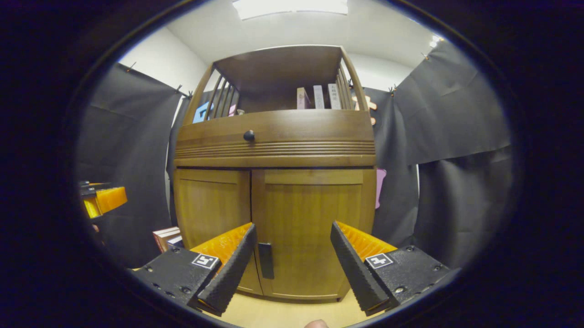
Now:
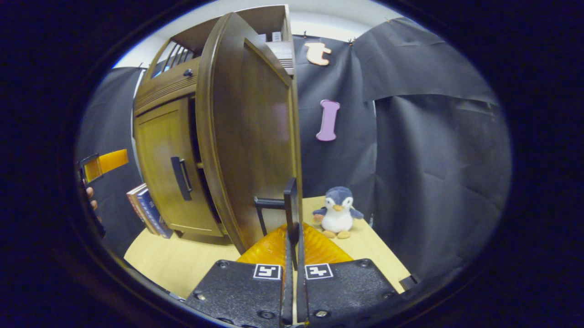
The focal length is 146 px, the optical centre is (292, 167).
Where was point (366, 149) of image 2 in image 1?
[407, 213]
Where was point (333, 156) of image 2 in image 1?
[377, 222]
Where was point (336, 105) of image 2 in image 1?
[383, 173]
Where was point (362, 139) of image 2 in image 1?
[404, 203]
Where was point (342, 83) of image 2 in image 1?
[388, 146]
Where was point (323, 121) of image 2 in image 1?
hidden
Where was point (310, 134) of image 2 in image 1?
hidden
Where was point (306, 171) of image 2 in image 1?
hidden
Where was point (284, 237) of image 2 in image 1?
moved
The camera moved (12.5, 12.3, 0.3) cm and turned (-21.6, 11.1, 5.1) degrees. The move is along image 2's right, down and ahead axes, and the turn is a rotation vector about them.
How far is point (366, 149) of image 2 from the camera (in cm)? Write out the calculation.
Same point in image 1: (407, 213)
Lens distortion: too large to triangulate
Estimated depth ≈ 99.1 cm
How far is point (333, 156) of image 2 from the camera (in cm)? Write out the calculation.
Same point in image 1: (377, 222)
Lens distortion: too large to triangulate
Estimated depth ≈ 102.7 cm
